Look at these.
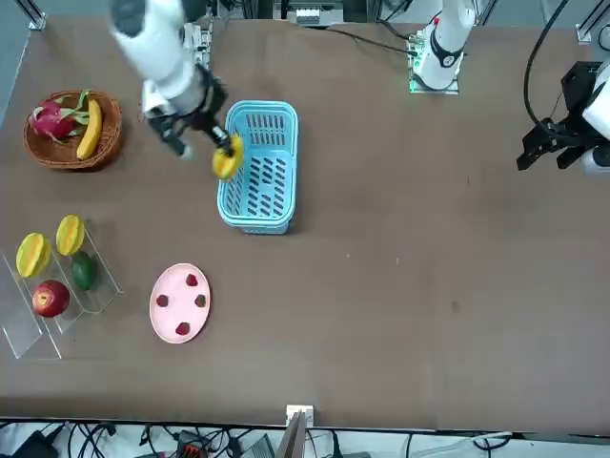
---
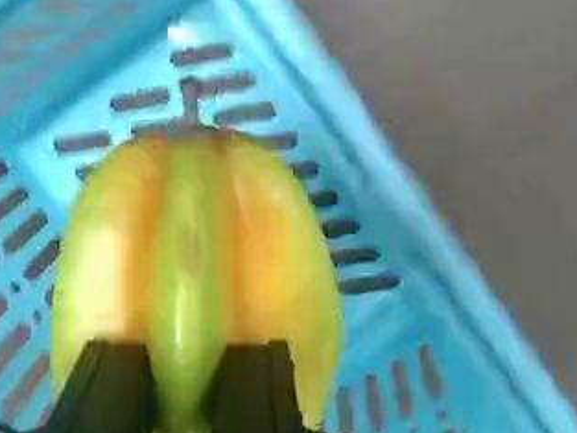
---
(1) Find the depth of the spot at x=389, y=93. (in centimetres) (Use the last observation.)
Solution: About 41.6cm
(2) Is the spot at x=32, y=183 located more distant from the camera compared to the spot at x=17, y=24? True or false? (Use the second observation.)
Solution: True
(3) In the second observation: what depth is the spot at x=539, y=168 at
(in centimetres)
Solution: About 42.7cm
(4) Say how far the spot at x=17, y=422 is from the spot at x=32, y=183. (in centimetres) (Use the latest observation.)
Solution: About 15.4cm
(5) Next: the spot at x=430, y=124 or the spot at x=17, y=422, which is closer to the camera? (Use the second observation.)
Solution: The spot at x=17, y=422
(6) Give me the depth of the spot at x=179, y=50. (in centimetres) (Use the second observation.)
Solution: About 41.0cm
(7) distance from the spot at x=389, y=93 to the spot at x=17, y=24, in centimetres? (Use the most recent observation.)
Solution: About 22.1cm
